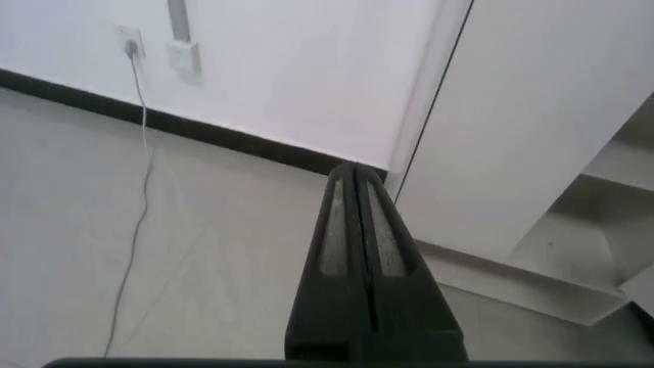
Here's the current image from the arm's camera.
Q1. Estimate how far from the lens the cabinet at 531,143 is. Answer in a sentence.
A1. The distance between the lens and the cabinet at 531,143 is 44.9 centimeters.

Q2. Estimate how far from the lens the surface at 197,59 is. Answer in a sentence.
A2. The distance between the lens and the surface at 197,59 is 77.1 centimeters.

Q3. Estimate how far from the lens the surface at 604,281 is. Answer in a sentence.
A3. The distance between the lens and the surface at 604,281 is 62.0 centimeters.

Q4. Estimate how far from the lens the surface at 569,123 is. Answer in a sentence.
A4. The distance between the lens and the surface at 569,123 is 42.0 centimeters.

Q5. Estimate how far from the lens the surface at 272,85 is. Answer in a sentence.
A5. The distance between the lens and the surface at 272,85 is 77.3 centimeters.

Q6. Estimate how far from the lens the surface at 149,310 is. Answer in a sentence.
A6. The distance between the lens and the surface at 149,310 is 63.6 centimeters.

